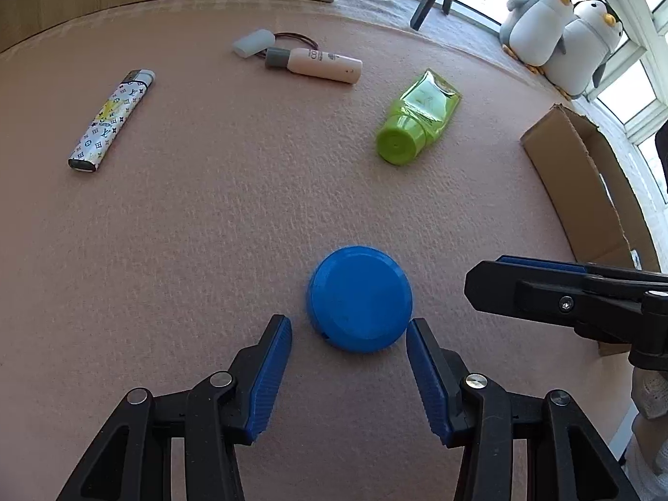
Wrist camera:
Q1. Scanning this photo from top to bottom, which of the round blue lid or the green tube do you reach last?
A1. The round blue lid

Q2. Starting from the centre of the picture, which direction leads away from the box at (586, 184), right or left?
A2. Left

